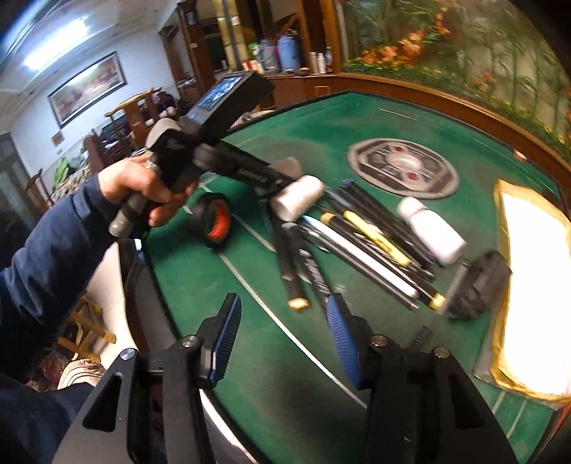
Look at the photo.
Operator: how far away is pixel (360, 146) from the camera in this shot
Answer in inches. Roughly is fine.
Robot: 14 inches
Operator: Estimate the camera's range to pixel (157, 277). Answer in inches. Roughly is fine.
Robot: 9 inches
Operator: Would you say pixel (369, 232) or pixel (314, 418) is farther from the camera?
Robot: Pixel (369, 232)
Operator: Let me know the depth of pixel (435, 242). Answer in inches. Roughly is fine.
Robot: 7 inches
Operator: What's the camera's distance to pixel (272, 330) in inches? Roughly is fine.
Robot: 7 inches
Operator: Estimate depth: pixel (173, 194). Answer in inches. Roughly is fine.
Robot: 8 inches
